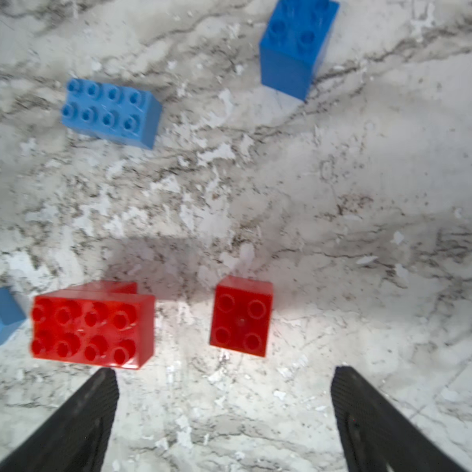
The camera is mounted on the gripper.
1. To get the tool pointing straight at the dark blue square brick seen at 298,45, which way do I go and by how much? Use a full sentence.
Before approaching the dark blue square brick seen at 298,45, the arm must first move 4.0 cm right and 10.9 cm up.
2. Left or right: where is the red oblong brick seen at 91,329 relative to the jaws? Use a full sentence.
Compared with the jaws, the red oblong brick seen at 91,329 is off to the left.
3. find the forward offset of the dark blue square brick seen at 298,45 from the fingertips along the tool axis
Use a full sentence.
In the gripper's forward direction, the gap from the tips to the dark blue square brick seen at 298,45 measures 10.1 cm.
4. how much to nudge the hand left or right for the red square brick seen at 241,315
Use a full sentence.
For the fingers to line up with the red square brick seen at 241,315, the hand should shift 1.1 cm right.
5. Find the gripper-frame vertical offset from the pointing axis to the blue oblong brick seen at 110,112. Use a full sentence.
Viewed through the wrist-mounted camera, the blue oblong brick seen at 110,112 is displaced vertically from the gripper's boresight by 7.7 cm up.
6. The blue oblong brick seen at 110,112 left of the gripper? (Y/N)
Y
